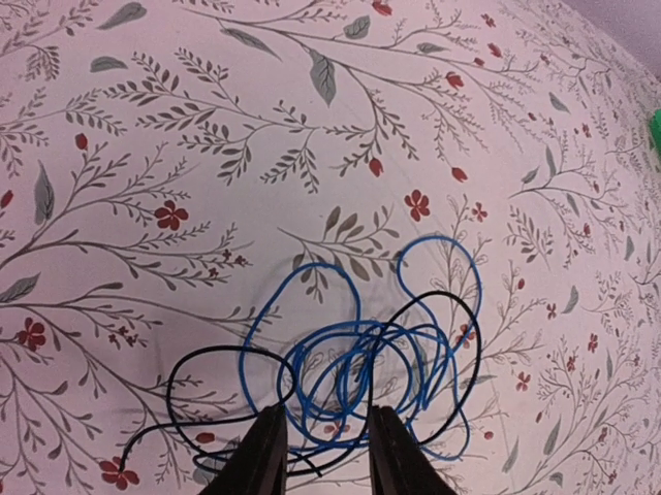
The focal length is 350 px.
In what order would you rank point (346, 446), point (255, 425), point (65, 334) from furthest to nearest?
point (346, 446)
point (65, 334)
point (255, 425)

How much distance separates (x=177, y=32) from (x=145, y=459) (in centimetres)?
22.4

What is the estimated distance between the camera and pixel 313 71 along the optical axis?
0.607 ft

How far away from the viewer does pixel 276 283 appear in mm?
159

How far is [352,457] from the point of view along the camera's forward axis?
6.06 inches

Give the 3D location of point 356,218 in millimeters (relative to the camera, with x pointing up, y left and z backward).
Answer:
(12, -15, -176)

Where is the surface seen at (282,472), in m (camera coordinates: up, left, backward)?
(-0.063, 0.012, -0.082)

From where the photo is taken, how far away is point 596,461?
8.23 inches

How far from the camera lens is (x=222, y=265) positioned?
153 millimetres

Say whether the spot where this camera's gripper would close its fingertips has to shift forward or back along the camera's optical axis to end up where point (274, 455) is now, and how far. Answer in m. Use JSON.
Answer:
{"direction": "back", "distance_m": 0.022}

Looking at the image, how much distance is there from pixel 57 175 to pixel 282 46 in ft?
0.464

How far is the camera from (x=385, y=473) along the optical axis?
68 mm

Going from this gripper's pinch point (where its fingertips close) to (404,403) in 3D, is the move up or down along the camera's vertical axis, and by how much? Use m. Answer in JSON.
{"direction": "down", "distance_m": 0.032}

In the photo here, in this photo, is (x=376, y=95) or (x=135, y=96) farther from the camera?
(x=376, y=95)

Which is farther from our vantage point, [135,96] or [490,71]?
[490,71]

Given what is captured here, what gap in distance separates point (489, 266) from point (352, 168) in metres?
0.101

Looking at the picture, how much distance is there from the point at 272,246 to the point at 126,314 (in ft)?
0.243

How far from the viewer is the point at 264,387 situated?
0.489ft

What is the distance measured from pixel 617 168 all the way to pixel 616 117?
0.286 feet

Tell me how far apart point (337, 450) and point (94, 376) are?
0.393 ft

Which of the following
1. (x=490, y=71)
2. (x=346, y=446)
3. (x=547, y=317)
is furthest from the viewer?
(x=490, y=71)

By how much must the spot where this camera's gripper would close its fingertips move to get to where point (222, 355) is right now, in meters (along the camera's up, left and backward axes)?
(0.002, 0.047, -0.053)

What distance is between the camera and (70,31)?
0.145 m

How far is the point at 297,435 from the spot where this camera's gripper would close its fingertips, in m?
0.069

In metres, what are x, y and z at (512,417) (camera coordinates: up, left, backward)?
(-0.112, -0.120, -0.186)

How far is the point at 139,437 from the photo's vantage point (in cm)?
12.7

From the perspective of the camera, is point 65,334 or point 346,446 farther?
point 346,446
